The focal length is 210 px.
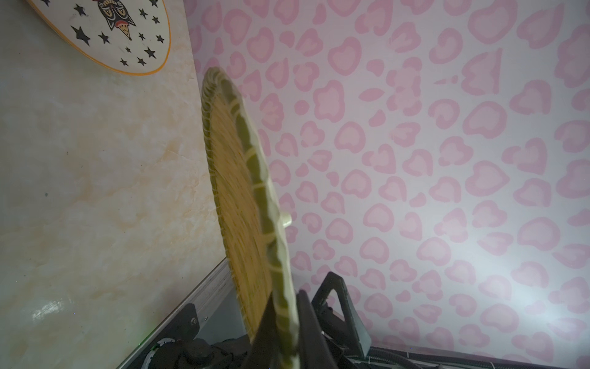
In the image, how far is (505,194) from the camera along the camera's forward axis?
438mm

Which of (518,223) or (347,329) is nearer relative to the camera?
(347,329)

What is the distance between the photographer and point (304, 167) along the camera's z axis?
54.9cm

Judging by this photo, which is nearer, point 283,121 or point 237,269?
point 237,269

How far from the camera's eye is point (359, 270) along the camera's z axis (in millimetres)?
566

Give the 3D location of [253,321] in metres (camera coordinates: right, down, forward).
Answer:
(-0.027, 0.099, 0.159)

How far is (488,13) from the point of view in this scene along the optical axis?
38.1 cm

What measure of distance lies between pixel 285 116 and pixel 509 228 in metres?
0.559

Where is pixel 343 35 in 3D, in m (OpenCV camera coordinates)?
(0.122, -0.307, 0.455)

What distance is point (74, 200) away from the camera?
0.903 ft

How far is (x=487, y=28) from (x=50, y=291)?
30.87 inches

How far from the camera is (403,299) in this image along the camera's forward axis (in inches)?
21.62

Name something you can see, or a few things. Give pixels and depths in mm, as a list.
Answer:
- beige marbled tabletop [50,308]: 249 mm

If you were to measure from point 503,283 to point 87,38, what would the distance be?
2.941 ft

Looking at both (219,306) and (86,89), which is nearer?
(86,89)

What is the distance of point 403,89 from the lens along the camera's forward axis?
1.466 feet

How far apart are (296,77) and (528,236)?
24.12 inches

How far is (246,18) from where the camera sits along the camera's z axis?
0.504 metres
